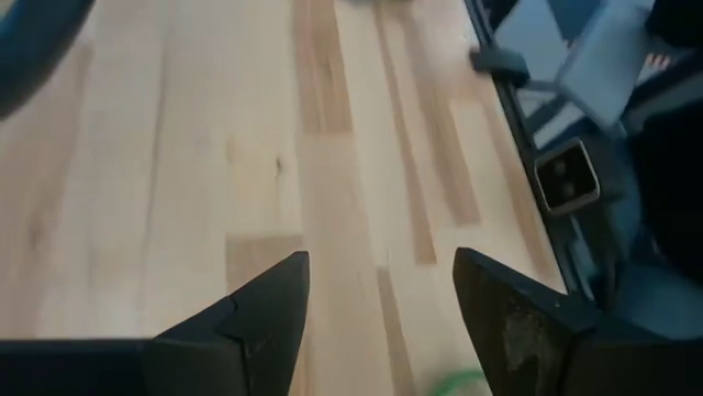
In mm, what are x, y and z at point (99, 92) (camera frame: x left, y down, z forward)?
(165, -70, 229)

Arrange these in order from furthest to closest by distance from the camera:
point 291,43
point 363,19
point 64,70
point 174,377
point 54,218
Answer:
point 363,19
point 291,43
point 64,70
point 54,218
point 174,377

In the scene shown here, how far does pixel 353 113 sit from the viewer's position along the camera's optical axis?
10.74 inches

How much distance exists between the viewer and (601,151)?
245 millimetres

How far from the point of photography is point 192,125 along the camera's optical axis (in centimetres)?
23.6

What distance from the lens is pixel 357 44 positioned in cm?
30.4

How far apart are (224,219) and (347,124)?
0.113m

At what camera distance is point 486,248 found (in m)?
0.254

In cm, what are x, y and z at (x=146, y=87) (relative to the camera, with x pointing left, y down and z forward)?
(14.0, -7.7, 23.8)

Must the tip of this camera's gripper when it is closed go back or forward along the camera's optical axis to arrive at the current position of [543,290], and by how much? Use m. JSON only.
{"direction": "back", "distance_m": 0.034}

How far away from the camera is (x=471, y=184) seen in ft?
0.899

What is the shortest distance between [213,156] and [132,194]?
0.052 m

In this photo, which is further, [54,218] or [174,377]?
[54,218]

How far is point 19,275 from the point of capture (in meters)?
0.179

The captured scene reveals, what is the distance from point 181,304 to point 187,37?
193 mm

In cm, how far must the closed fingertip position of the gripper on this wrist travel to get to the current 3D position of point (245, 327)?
5.6

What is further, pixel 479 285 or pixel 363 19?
pixel 363 19

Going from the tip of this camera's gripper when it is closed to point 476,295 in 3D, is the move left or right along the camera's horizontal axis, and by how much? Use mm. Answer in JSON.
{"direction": "right", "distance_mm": 21}

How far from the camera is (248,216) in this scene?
22.1cm

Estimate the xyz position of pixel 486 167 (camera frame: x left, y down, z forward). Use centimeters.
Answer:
(-10.6, -2.7, 28.4)

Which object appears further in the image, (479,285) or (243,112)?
(243,112)

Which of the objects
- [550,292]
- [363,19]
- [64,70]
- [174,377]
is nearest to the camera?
[174,377]

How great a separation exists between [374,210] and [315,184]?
43 millimetres

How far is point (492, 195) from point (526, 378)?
8.64 inches

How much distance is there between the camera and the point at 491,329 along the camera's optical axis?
0.084 metres

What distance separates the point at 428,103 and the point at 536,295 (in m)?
0.246

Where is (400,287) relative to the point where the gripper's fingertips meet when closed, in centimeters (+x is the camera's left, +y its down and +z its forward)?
(-2.0, 3.6, 11.7)
